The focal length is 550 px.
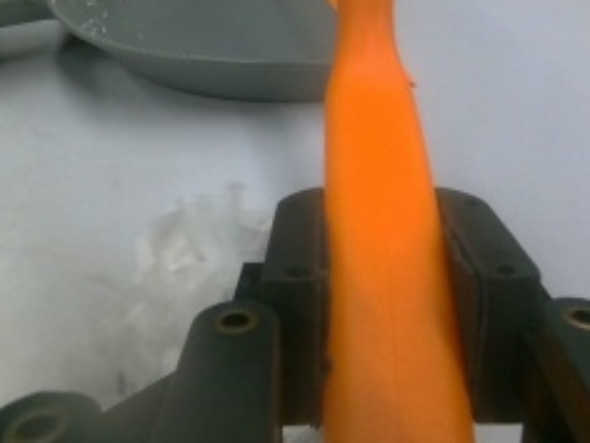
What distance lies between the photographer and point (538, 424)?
0.070m

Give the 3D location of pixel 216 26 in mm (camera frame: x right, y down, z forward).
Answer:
(-41, -103, 286)

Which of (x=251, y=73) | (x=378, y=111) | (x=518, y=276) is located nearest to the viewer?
(x=518, y=276)

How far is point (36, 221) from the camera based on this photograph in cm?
20.2

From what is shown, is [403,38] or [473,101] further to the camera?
[403,38]

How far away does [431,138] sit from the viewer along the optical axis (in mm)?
222

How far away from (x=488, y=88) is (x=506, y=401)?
7.77 inches

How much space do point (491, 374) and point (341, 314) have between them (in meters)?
0.023

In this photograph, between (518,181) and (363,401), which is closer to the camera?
(363,401)

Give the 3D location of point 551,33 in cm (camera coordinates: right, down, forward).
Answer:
(13.5, -9.8, 27.2)

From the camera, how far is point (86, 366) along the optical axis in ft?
0.530

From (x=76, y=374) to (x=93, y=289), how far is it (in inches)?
1.15

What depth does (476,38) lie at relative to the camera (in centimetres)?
27.2

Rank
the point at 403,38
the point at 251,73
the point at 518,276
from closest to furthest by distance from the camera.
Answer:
the point at 518,276 < the point at 251,73 < the point at 403,38

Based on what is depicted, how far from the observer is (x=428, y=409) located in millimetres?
72

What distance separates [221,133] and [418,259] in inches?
6.25

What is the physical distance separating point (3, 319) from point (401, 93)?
143mm

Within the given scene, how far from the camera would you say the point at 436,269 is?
0.281 feet

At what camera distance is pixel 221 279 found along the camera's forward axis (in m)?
0.179

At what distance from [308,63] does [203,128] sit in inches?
2.07

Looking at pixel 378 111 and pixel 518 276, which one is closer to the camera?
pixel 518 276

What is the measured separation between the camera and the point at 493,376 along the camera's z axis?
2.98 inches

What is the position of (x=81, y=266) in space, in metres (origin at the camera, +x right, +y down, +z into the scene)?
(-0.071, 0.015, 0.187)
